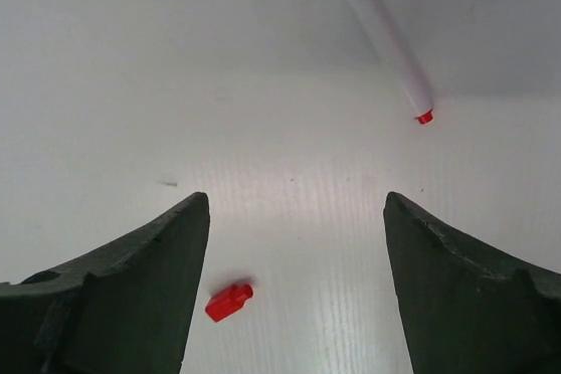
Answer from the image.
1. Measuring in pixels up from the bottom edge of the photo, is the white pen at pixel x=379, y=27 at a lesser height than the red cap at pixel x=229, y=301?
no
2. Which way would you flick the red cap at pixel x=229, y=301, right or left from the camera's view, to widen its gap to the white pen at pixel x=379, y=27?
left
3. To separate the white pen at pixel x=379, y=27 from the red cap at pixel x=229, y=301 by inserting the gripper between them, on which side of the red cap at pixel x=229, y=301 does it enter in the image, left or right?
right
